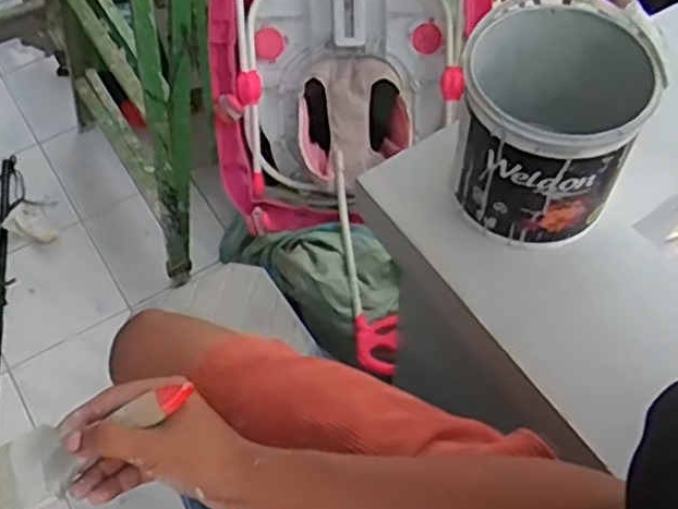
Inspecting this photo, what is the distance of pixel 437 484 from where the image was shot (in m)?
0.460

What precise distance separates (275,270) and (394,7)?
1.977ft

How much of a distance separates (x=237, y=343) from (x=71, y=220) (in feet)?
4.691

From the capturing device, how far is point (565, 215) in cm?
77.7

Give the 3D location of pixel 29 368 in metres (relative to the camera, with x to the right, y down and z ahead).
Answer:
(-0.693, 0.257, 1.695)

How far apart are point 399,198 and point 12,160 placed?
1432 mm

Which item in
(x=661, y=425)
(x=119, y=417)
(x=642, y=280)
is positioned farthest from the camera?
(x=642, y=280)

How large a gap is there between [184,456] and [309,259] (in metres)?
1.080

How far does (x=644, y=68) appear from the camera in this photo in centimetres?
74.1

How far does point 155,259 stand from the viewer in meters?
2.184

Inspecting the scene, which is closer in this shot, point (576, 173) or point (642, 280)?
point (576, 173)

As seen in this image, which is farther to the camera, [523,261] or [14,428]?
[14,428]

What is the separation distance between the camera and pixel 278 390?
59.5 cm

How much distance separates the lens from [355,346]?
155.8 centimetres

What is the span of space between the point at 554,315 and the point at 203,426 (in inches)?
23.77

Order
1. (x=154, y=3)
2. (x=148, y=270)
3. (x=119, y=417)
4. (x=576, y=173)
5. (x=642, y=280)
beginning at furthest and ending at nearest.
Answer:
(x=148, y=270), (x=154, y=3), (x=642, y=280), (x=576, y=173), (x=119, y=417)

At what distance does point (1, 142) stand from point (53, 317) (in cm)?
61.9

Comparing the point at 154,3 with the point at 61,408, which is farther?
the point at 61,408

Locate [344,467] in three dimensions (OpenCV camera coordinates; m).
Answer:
(0.004, 0.138, 0.491)

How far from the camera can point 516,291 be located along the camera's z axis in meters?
0.997

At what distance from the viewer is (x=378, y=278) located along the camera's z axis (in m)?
1.564

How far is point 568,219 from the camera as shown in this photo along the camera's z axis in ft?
2.586

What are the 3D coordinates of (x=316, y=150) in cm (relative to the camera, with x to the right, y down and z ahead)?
(-4.8, -22.2, 163.1)
